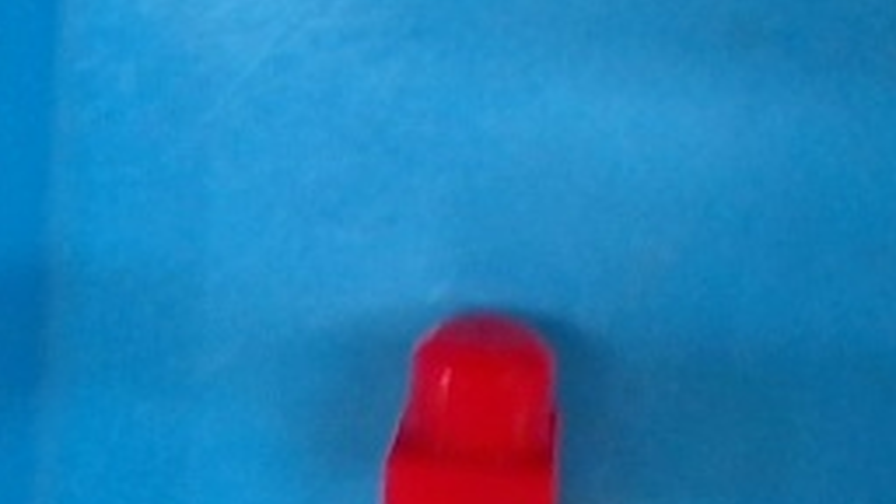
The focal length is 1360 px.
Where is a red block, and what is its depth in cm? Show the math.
Pixel: (474, 484)
Endpoints: (383, 476), (557, 490)
Size in the image = sqrt((557 - 383)^2 + (490 - 476)^2) = 175 px
Physical size ≈ 3.1 cm
Distance = focal length * physical size / size in the image = 1360 * 3.1 / 175 = 24.1 cm
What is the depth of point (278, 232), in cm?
26.6
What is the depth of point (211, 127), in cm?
26.1
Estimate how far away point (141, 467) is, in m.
0.28
